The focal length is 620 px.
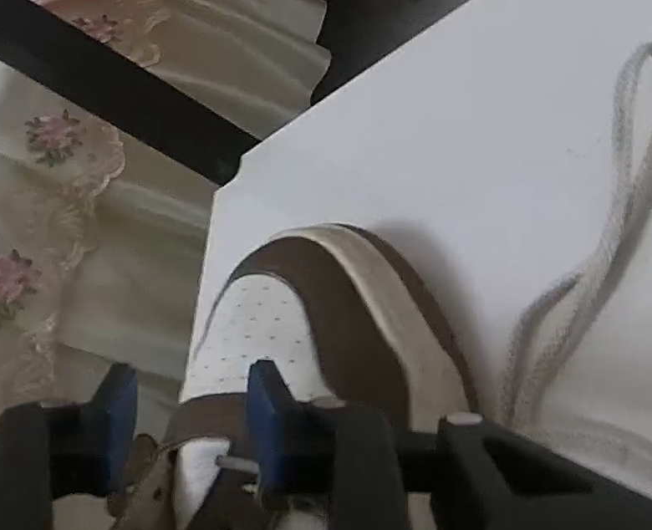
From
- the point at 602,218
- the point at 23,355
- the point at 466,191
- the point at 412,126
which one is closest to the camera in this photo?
the point at 602,218

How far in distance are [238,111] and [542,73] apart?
48.0cm

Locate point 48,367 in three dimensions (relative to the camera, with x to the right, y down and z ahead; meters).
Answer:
(-0.201, 0.078, 0.423)

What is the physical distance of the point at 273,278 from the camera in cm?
22.4

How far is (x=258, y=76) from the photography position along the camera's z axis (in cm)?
71.3

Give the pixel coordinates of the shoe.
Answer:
[289,309]

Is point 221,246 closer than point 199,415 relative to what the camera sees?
No

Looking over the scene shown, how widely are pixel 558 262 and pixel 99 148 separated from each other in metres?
0.439

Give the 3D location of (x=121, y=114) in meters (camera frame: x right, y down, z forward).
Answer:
(-0.118, -0.088, 0.344)

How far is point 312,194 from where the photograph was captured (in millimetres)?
315

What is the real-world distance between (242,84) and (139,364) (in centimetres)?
36.3

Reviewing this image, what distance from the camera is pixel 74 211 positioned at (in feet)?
1.622

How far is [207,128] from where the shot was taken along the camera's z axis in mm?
379

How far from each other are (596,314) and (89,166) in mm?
445

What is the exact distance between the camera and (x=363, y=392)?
18.8 centimetres

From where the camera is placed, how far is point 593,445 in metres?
0.170

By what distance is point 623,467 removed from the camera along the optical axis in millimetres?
160

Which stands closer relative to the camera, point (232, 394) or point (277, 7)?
point (232, 394)
